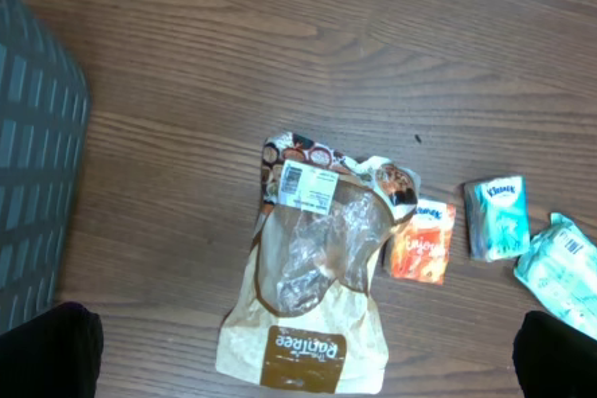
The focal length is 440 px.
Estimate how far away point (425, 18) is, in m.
0.421
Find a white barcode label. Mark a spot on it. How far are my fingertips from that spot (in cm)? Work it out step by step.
Where the fingertips would meet: at (300, 331), depth ≈ 9.5 cm
White barcode label: at (307, 186), depth ≈ 37.8 cm
Ahead = object depth − fingertip depth = 37.8 − 9.5 = 28.3 cm
Right of the fingertips ≈ 0.3 cm
Down from the fingertips ≈ -2.5 cm
Straight-line distance = √(ahead² + right² + down²) = √(28.3² + 0.3² + (-2.5)²) = 28.4 cm
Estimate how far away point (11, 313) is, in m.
0.285
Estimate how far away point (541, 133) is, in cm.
43.1
